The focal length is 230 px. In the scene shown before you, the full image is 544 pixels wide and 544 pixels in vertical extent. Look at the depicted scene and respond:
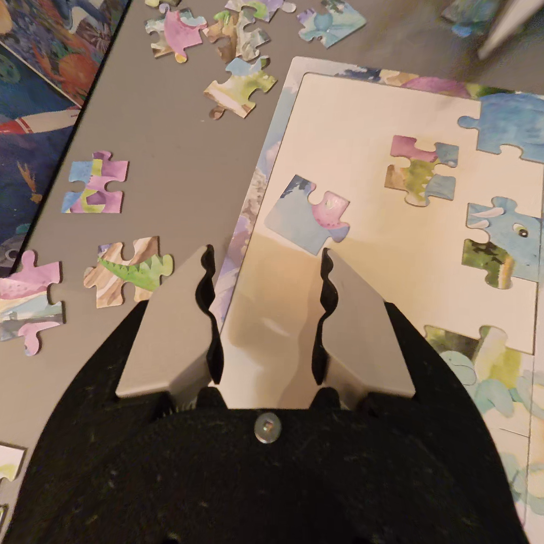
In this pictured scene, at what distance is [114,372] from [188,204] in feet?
0.444

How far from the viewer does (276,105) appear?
0.614 feet

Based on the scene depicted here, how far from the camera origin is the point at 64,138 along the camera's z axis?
0.607 feet

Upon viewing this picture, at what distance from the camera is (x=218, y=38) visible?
0.206 metres

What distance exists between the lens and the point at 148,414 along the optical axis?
56 mm

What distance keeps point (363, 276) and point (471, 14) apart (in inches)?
9.94

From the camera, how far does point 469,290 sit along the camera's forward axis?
0.147 m

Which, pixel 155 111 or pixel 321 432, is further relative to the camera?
pixel 155 111

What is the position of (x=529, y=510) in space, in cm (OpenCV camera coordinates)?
(13.7, 12.7, 12.1)

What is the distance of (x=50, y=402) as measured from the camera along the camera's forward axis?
0.482ft

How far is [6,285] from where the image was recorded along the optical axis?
0.165 meters

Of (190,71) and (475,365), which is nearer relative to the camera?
(475,365)

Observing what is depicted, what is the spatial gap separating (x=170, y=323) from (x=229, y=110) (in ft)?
0.613

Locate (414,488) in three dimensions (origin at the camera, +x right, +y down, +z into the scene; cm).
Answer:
(2.6, 4.0, 4.2)

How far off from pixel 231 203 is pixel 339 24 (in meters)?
0.193

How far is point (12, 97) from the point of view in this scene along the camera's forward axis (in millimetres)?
157

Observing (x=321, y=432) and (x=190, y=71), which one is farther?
(x=190, y=71)
